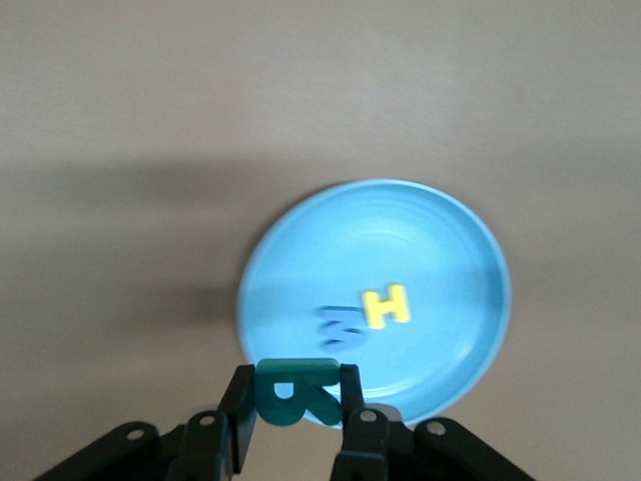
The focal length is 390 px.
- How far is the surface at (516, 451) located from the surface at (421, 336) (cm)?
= 16.4
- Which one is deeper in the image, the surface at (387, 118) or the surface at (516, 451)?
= surface at (516, 451)
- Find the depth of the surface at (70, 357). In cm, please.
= 29.5
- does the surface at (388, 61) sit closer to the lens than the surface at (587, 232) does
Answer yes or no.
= yes
